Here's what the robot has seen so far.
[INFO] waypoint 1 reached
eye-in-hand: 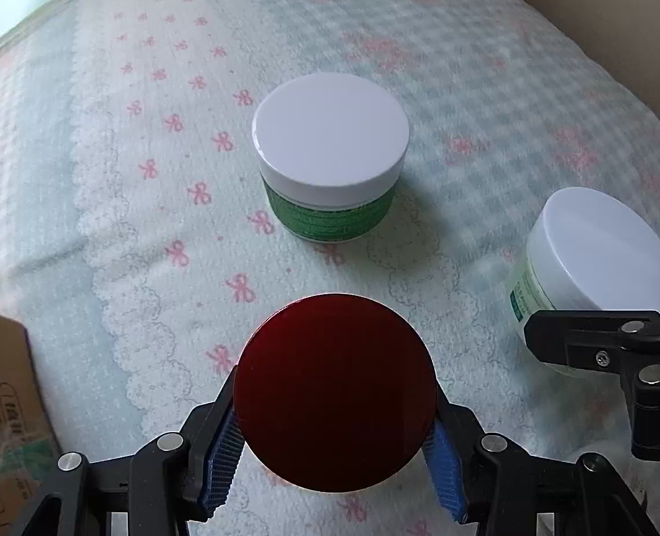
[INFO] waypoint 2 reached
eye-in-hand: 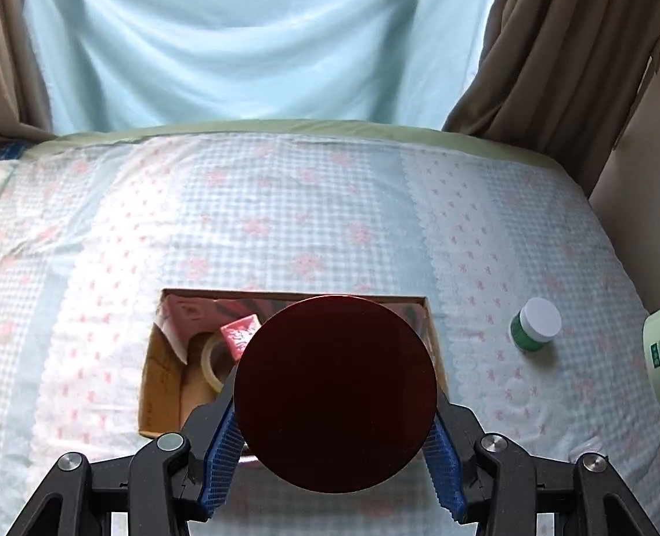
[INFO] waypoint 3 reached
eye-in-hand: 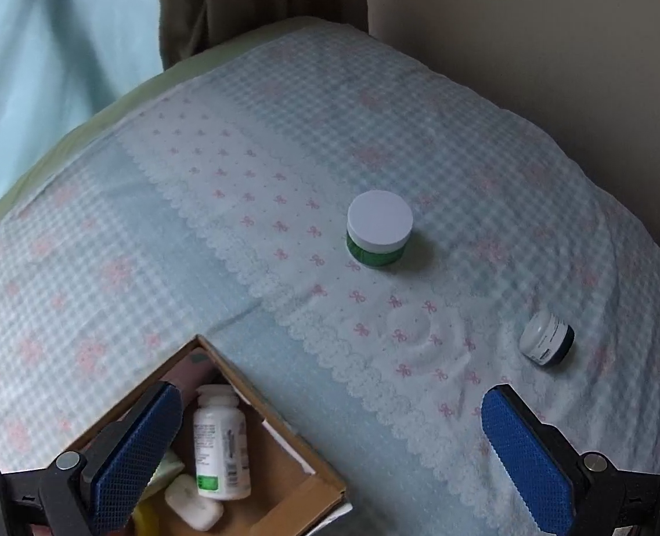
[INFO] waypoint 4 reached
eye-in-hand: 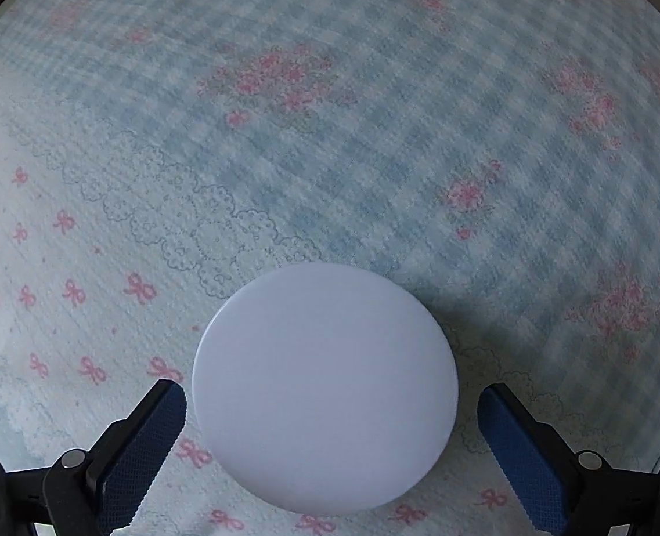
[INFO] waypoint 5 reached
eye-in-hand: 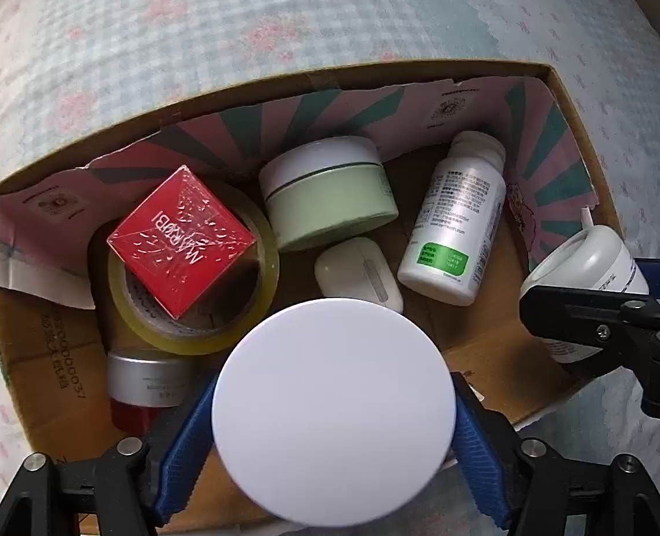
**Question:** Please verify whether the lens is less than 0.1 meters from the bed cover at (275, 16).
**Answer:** nope

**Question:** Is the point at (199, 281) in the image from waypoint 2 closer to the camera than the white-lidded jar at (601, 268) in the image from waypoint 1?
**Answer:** nope

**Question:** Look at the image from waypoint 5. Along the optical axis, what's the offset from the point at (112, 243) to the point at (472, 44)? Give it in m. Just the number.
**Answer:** 0.142

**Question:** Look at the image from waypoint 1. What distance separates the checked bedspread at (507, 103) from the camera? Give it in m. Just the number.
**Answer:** 0.217

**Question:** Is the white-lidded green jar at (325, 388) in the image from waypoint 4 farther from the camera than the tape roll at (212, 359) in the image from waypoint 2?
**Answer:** nope

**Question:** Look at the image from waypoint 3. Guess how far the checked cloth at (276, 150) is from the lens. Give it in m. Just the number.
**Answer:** 0.466

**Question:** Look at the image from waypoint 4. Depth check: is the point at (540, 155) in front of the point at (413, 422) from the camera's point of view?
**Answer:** nope

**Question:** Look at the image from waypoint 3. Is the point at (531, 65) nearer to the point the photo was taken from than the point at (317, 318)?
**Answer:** nope

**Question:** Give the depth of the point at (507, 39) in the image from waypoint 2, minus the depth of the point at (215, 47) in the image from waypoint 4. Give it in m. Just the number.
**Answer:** 0.462

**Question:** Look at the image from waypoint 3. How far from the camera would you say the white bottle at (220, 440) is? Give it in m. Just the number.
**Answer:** 0.272

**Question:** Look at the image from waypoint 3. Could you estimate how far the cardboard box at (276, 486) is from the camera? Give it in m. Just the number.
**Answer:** 0.293

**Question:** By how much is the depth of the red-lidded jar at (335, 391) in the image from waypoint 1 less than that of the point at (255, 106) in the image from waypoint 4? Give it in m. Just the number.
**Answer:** 0.060

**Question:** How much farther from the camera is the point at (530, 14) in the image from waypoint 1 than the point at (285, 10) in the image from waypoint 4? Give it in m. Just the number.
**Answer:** 0.136

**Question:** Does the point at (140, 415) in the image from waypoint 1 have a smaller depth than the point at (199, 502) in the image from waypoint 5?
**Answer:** nope

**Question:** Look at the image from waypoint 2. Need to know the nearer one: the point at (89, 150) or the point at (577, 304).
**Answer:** point at (577, 304)

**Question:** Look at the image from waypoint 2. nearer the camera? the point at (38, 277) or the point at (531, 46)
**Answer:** point at (38, 277)

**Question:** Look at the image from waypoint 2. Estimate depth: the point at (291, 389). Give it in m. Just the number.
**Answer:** 0.085

